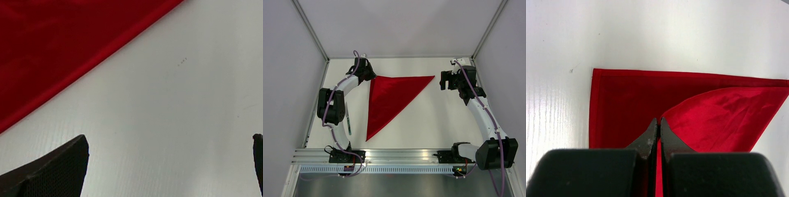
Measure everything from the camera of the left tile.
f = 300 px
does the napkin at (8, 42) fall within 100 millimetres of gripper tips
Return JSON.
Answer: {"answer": false}
